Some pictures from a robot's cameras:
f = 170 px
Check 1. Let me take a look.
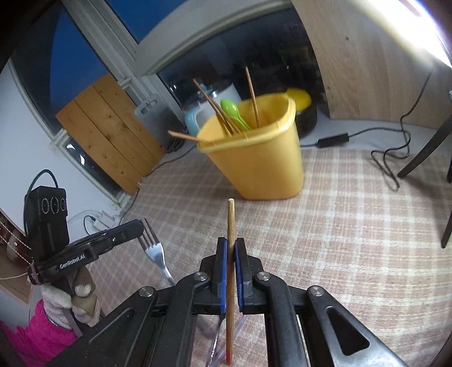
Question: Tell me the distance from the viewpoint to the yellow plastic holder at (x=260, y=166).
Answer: 228 mm

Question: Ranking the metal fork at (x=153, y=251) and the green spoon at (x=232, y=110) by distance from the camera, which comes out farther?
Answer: The green spoon

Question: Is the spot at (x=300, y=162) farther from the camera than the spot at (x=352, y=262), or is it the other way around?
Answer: The spot at (x=300, y=162)

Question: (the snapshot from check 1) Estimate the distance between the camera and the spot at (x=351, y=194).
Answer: 224 mm

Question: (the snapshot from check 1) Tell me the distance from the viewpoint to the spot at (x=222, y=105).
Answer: 273 mm

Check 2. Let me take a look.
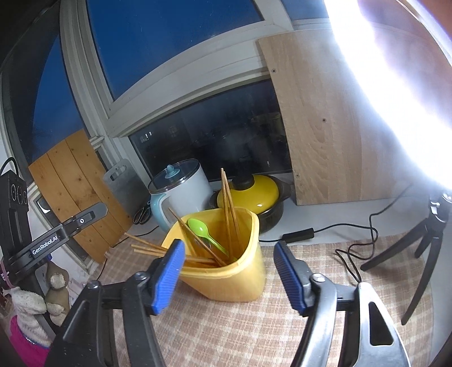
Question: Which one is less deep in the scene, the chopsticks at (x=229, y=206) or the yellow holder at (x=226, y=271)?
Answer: The yellow holder

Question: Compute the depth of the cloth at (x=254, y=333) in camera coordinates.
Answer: 215 mm

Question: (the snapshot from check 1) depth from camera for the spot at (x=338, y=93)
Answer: 294 mm

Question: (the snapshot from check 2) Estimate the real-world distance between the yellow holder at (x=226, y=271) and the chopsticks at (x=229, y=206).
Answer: 108 mm

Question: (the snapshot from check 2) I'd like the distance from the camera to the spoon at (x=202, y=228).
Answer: 292 mm

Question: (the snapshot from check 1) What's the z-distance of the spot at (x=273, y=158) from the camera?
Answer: 208 mm

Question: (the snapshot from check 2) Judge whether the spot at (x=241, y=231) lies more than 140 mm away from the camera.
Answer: Yes

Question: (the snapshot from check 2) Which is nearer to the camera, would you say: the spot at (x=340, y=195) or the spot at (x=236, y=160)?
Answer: The spot at (x=340, y=195)

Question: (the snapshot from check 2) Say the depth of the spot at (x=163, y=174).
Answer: 515 mm

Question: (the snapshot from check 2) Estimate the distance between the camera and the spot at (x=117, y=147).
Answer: 599 mm

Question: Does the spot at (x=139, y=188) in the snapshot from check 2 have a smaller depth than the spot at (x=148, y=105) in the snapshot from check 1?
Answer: No

